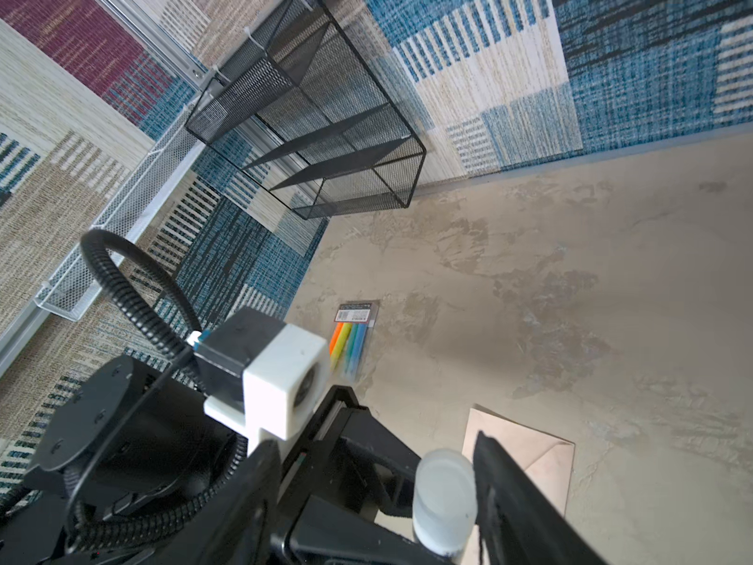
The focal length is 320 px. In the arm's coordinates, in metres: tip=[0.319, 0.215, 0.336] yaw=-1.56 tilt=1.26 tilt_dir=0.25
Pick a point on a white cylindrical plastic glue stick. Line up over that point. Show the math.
White cylindrical plastic glue stick: pixel (444, 519)
Going straight down, the gripper lands at: (449, 486)
Gap right in the picture: about -0.003 m
Gap up in the picture: about -0.009 m
Picture right, in the arm's axes = (cos(yaw), sin(yaw)) = (cos(-1.56), sin(-1.56)) = (0.011, -1.000)
Picture up, in the arm's axes = (-sin(yaw), cos(yaw)) = (1.000, 0.011)
Move = gap right * picture right + gap up * picture up = -0.003 * (0.011, -1.000) + (-0.009) * (1.000, 0.011) = (-0.009, 0.003) m
Target = tip + move = (0.319, 0.215) + (-0.009, 0.003) = (0.310, 0.218) m
Length of the move = sqrt((-0.009)^2 + 0.003^2) = 0.009 m
Lined up to begin with (within 0.02 m)? 0.009 < 0.02, so yes
